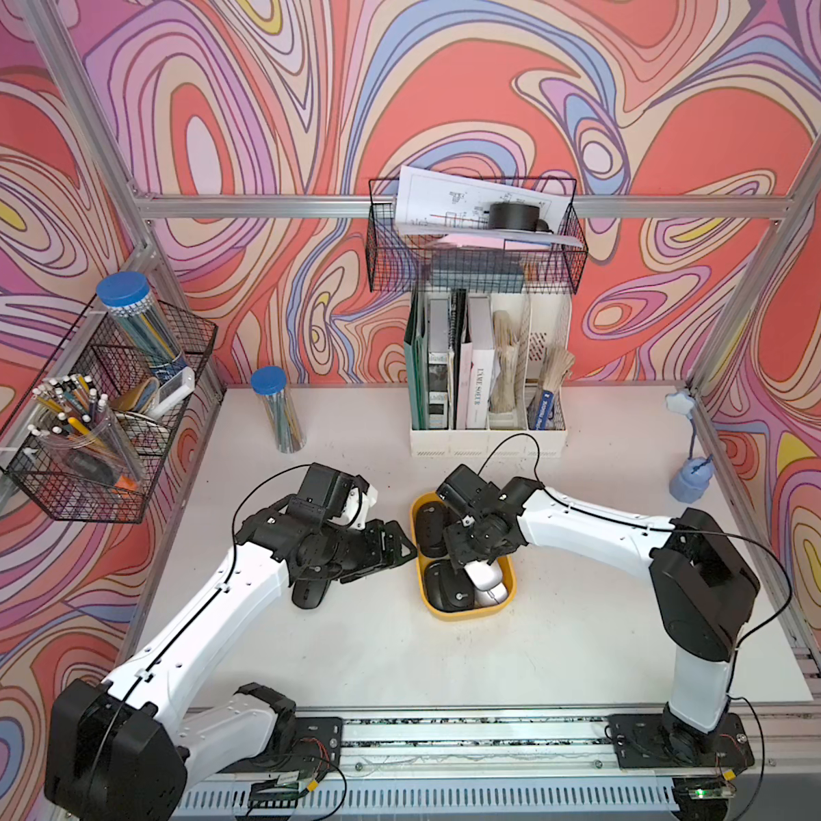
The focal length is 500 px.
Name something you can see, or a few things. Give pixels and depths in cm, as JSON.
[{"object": "green folder", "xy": [416, 345], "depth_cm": 88.3}, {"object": "black tape roll", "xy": [503, 216], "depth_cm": 84.0}, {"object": "white papers in basket", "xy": [425, 199], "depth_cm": 86.9}, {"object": "blue lid tube in basket", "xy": [127, 297], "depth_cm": 70.6}, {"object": "clear pen holder cup", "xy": [70, 412], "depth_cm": 61.2}]
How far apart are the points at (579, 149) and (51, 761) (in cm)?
105.1
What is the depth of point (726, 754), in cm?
73.3
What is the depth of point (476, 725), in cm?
78.2
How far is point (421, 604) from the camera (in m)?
0.84
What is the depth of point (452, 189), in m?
0.86
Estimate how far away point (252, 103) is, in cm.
80.8
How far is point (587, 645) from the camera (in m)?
0.86
